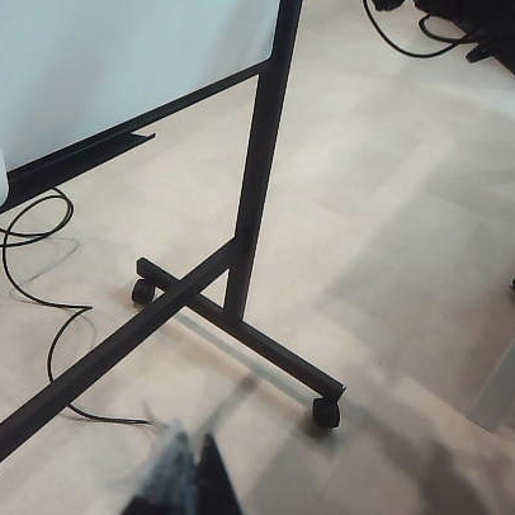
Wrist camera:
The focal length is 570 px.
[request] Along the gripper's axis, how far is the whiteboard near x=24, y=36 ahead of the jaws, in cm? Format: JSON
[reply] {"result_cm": 41.3}
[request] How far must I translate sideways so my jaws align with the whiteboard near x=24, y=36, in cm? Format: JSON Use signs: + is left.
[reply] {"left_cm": 17.4}
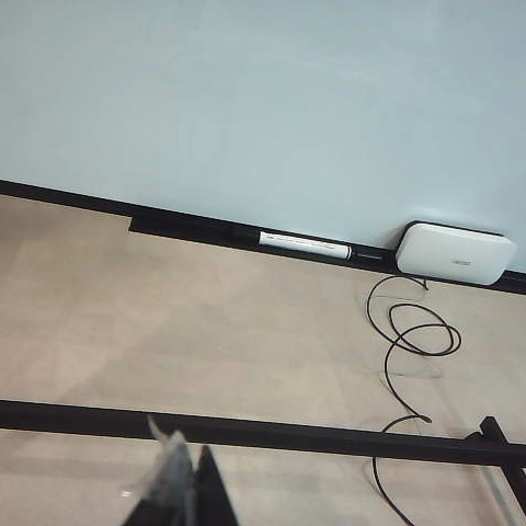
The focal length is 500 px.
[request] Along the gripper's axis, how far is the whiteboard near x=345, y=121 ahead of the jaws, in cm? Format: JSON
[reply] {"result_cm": 43.2}
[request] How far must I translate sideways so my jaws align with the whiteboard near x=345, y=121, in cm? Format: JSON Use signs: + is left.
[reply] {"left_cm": -10.9}
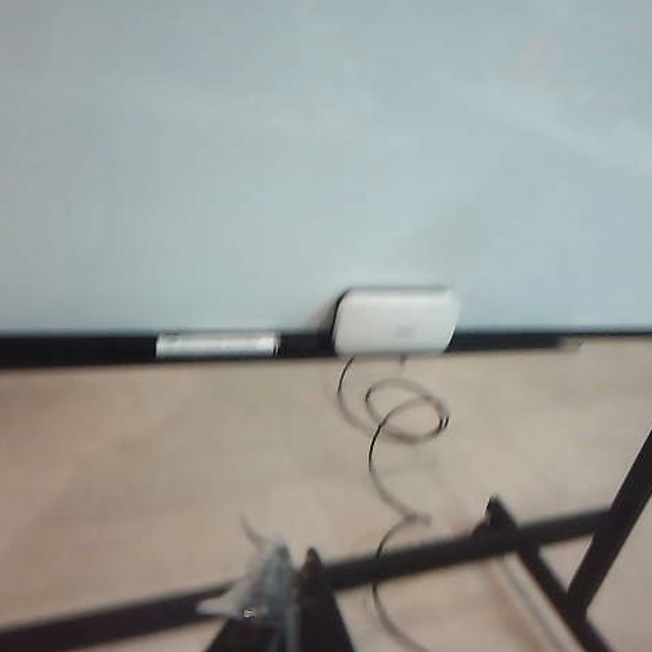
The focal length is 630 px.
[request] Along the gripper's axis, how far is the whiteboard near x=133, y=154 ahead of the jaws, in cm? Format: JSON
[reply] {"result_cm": 40.0}
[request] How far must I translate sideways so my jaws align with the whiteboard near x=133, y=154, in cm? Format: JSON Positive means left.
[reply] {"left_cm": 15.7}
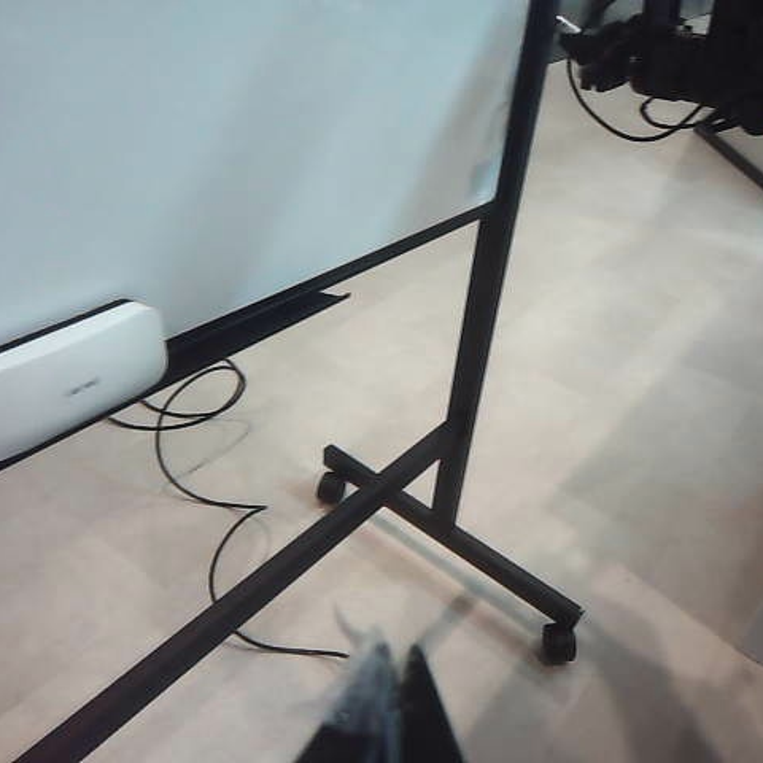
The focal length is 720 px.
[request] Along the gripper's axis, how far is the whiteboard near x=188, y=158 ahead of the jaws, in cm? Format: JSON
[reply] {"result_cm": 41.1}
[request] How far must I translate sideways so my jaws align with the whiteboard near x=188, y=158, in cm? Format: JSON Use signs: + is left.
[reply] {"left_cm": 17.2}
